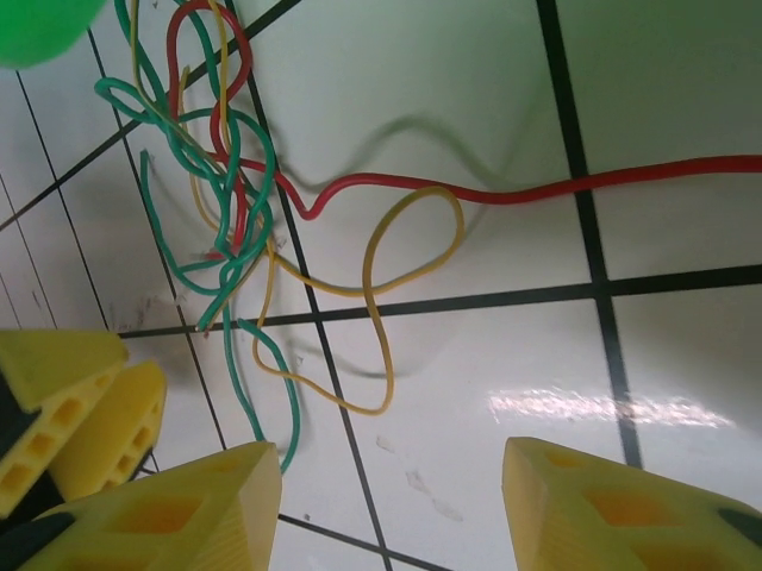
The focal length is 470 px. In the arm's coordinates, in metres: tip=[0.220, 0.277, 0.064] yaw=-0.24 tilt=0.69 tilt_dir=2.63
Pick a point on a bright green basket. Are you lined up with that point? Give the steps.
Bright green basket: at (38, 29)
Spot straight below the gripper: (506, 367)
Offset right in the image: about -0.014 m
Offset up in the image: about 0.074 m
Image right, in the arm's axes = (cos(yaw), sin(yaw)) = (cos(-0.24), sin(-0.24)) = (0.971, -0.238)
Image up, in the arm's axes = (-sin(yaw), cos(yaw)) = (0.238, 0.971)
Move = offset right * image right + offset up * image up = -0.014 * (0.971, -0.238) + 0.074 * (0.238, 0.971) = (0.004, 0.075) m
Target = tip + move = (0.220, 0.277) + (0.004, 0.075) = (0.224, 0.352) m
Distance to move = sqrt(0.004^2 + 0.075^2) = 0.075 m
Lined up (within 0.02 m)? 0.075 >= 0.02, so no
